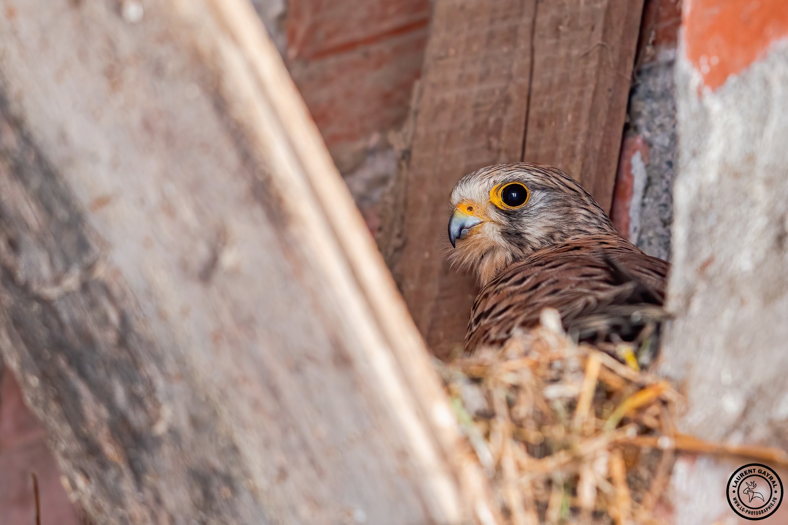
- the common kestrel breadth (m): 0.085
